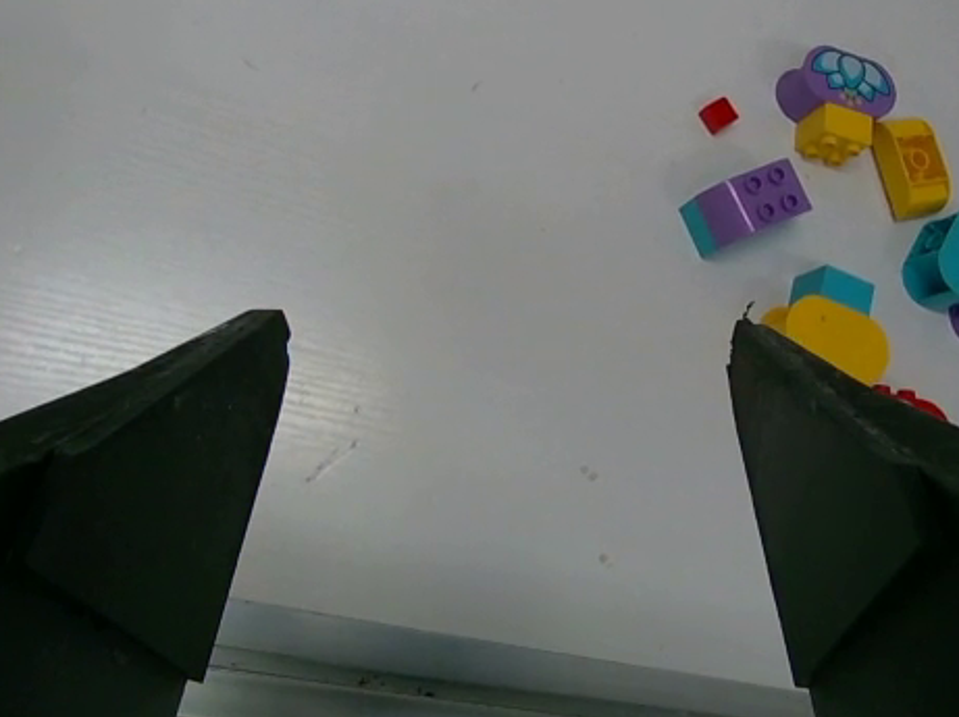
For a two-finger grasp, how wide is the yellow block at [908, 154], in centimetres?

4.0 cm

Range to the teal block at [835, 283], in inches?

17.2 in

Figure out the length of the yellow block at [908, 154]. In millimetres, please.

60 mm

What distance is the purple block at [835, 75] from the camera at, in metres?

0.476 m

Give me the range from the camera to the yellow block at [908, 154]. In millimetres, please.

490 mm

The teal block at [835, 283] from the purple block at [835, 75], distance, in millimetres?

126 mm

